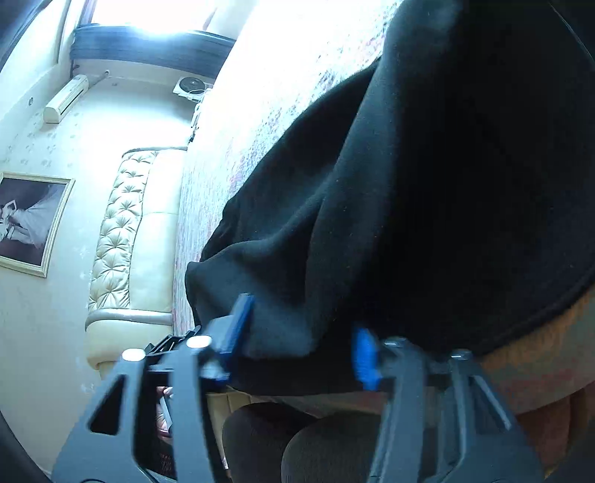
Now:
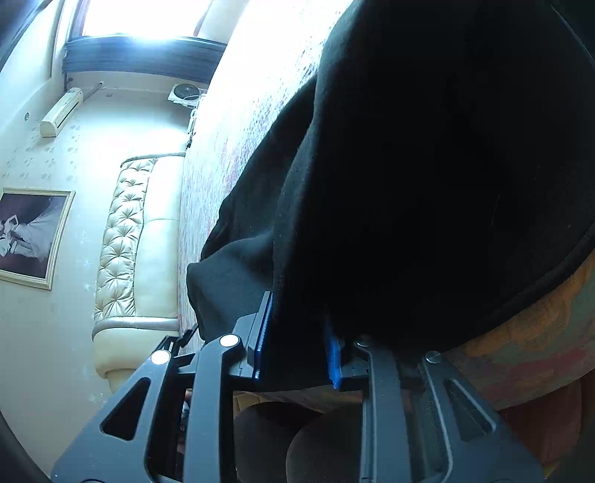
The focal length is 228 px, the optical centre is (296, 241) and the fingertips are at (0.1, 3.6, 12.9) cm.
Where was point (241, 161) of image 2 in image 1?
[248, 162]
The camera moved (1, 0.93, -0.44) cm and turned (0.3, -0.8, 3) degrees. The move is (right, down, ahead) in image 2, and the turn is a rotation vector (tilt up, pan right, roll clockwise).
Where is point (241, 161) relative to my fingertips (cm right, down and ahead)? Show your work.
Match in image 1: (248, 162)
Lens distortion: small
Corrected for the turn = (248, 162) rotated by (-0.3, 0.8, -3) degrees = (247, 166)
Shift in x = 247 - 241 = 6 px, too small to triangulate
Depth ≈ 32.9 cm
Right of the camera ≈ -8.5 cm
Down from the camera ≈ -12.3 cm
From the fingertips = (right, down, depth) - fingertips = (-8.5, -12.3, 32.9) - (0.1, 3.6, 12.9) = (-8.6, -15.9, 20.0) cm
Is that point where the fingertips would close? no
